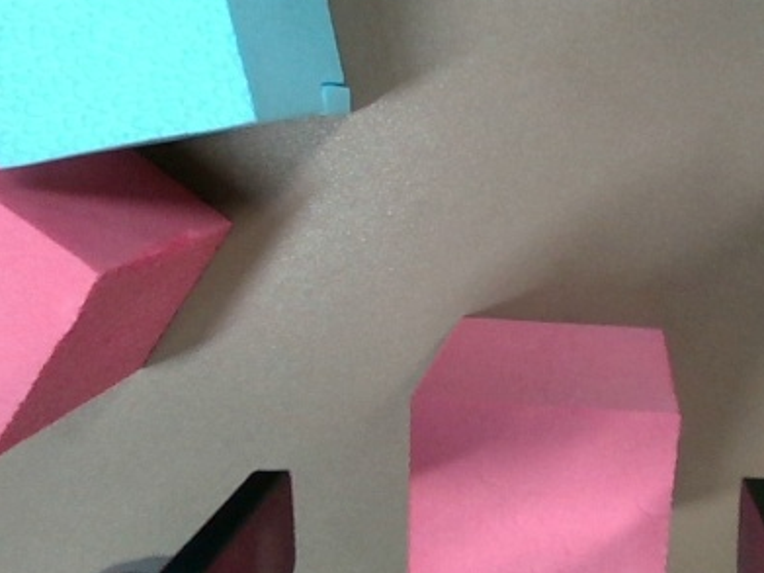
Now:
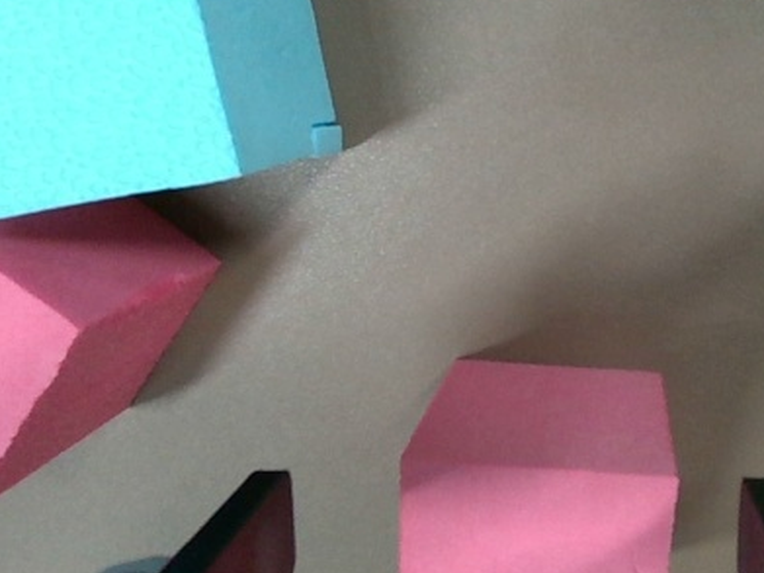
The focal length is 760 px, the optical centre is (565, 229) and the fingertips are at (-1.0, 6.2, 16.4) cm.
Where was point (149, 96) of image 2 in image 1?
[168, 43]
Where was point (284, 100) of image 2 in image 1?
[296, 55]
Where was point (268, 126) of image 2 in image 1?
[281, 76]
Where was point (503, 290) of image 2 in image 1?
[508, 248]
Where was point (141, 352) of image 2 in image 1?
[155, 309]
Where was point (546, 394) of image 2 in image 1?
[551, 347]
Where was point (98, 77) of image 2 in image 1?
[119, 25]
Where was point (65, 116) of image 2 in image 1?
[86, 64]
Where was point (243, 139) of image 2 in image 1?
[258, 86]
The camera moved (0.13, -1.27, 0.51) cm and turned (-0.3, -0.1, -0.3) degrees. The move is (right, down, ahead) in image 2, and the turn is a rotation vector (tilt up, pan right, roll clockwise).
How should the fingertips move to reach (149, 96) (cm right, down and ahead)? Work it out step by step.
Same point in image 1: (168, 43)
Lens distortion: small
Without the rotation = (168, 43) rotated by (0.3, 0.1, 0.3) degrees = (170, 37)
Disparity in y = 37 − 96 = -59 px
Pixels from centre = 37 − 229 = -192 px
Depth = (focal length × move down − pixels from centre × move ahead) ÷ disparity = (760 × (-1.27) − (-192) × 0.51) ÷ (-59) = (-965.2 − (-97.92)) ÷ (-59) = -867.28 ÷ (-59) = 14.7 cm
Right of the camera = (x − centre x) × depth ÷ focal length = (149 − 565) × 14.7 ÷ 760 = -8.0 cm
Down from the camera = (y − centre y) × depth ÷ focal length = (96 − 229) × 14.7 ÷ 760 = -2.6 cm
Offset = (right, down, depth) − fingertips = (-8.0, -2.6, 14.7) − (-1.0, 6.2, 16.4) = (-7.0, -8.8, -1.7) cm
Would the fingertips close on that exact spot? no
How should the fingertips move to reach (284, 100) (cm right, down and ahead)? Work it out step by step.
Same point in image 1: (296, 55)
Lens distortion: small
Without the rotation = (296, 55) rotated by (0.3, 0.1, 0.3) degrees = (298, 50)
Disparity in y = 50 − 100 = -50 px
Pixels from centre = 50 − 229 = -179 px
Depth = (focal length × move down − pixels from centre × move ahead) ÷ disparity = (760 × (-1.27) − (-179) × 0.51) ÷ (-50) = (-965.2 − (-91.29)) ÷ (-50) = -873.91 ÷ (-50) = 17.5 cm
Right of the camera = (x − centre x) × depth ÷ focal length = (284 − 565) × 17.5 ÷ 760 = -6.5 cm
Down from the camera = (y − centre y) × depth ÷ focal length = (100 − 229) × 17.5 ÷ 760 = -3.0 cm
Offset = (right, down, depth) − fingertips = (-6.5, -3.0, 17.5) − (-1.0, 6.2, 16.4) = (-5.5, -9.2, 1.1) cm
Would the fingertips close on that exact spot? no
